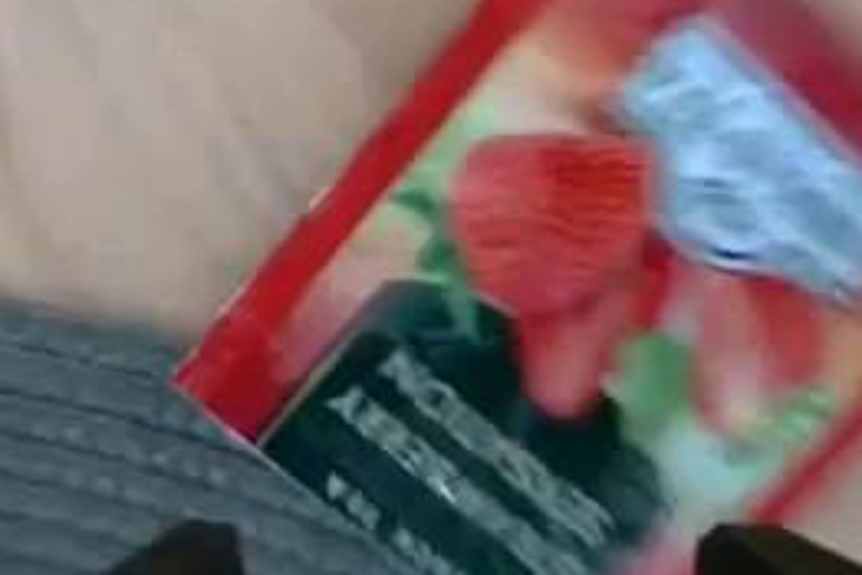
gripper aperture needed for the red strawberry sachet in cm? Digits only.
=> 7.0
